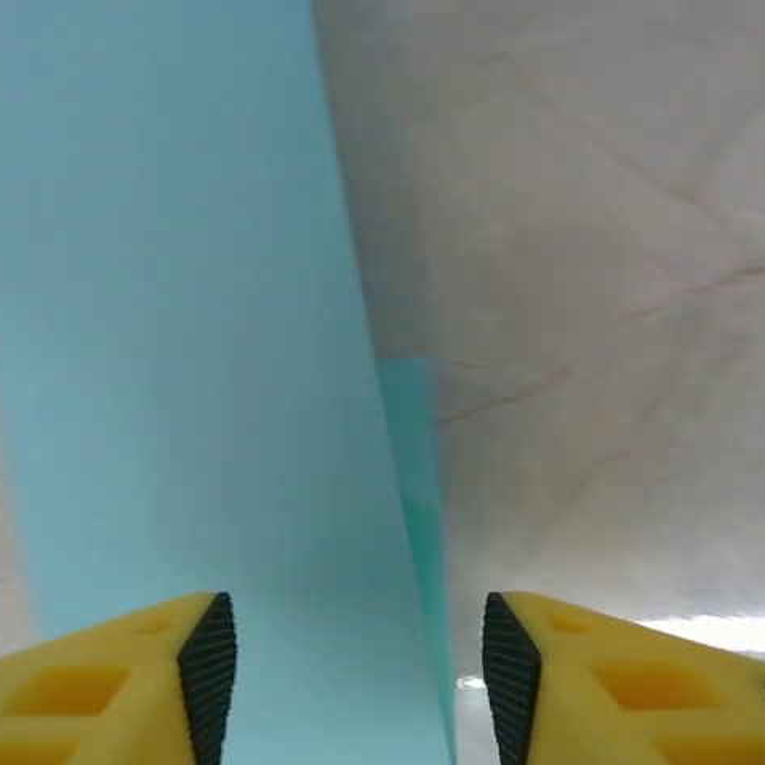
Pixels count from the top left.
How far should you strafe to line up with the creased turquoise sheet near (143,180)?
left 1.8 inches
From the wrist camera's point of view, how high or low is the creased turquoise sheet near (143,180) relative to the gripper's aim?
up 2.1 inches
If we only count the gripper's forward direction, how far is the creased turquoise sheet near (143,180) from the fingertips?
approx. 2.8 inches
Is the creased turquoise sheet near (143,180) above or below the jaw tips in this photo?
above
